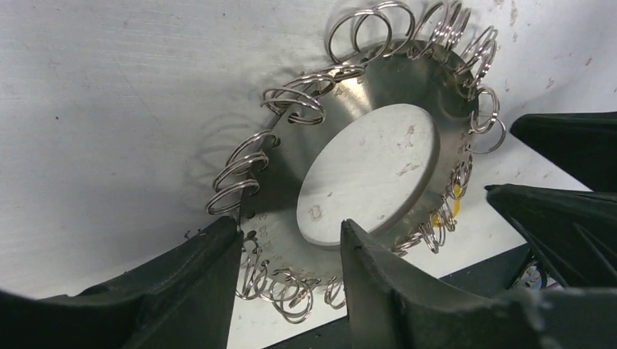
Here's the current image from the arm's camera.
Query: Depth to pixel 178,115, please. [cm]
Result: approx. 11.3 cm
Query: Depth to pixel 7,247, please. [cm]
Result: approx. 10.7 cm
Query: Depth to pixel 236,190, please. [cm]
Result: approx. 13.9 cm
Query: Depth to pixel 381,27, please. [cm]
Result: approx. 13.6 cm
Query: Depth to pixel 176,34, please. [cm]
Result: approx. 10.0 cm
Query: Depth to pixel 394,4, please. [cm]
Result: approx. 13.2 cm
